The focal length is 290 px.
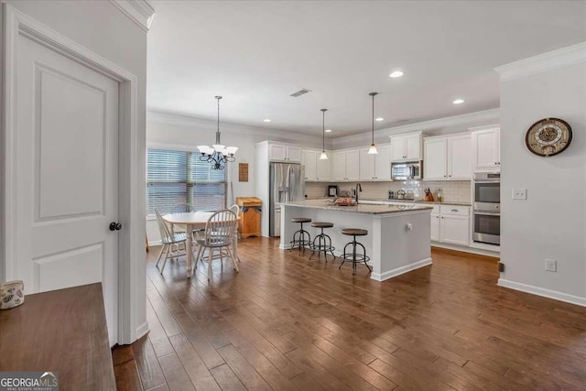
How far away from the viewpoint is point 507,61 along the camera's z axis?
132 inches

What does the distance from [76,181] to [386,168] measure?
6.29 meters

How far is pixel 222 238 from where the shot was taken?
4027mm

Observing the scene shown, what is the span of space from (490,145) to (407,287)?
322 cm

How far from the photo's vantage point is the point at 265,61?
11.1ft

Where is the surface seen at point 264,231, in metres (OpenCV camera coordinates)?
(-0.69, 0.86, 6.97)

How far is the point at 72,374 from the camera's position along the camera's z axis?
2.35 feet

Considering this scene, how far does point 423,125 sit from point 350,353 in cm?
564

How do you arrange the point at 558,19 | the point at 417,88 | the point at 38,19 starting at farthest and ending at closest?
the point at 417,88
the point at 558,19
the point at 38,19

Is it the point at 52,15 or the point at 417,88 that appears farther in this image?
the point at 417,88

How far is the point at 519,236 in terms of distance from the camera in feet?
11.2

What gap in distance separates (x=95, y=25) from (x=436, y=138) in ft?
19.3

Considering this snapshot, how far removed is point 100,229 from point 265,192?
4.90 metres

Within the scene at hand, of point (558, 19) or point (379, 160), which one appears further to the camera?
point (379, 160)

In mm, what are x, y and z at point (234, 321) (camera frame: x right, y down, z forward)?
(-525, 1140, 2611)

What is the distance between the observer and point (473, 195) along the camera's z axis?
518 centimetres

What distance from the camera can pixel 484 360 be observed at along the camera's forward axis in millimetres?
2047

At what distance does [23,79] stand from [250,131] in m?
5.73

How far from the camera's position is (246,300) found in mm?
3094

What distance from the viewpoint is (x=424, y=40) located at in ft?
9.41

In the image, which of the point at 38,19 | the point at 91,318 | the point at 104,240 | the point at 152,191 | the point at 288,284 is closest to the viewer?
the point at 91,318

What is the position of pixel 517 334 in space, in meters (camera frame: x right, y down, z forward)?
(1.86, 1.15, 2.40)

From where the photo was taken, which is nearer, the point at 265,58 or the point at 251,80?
the point at 265,58
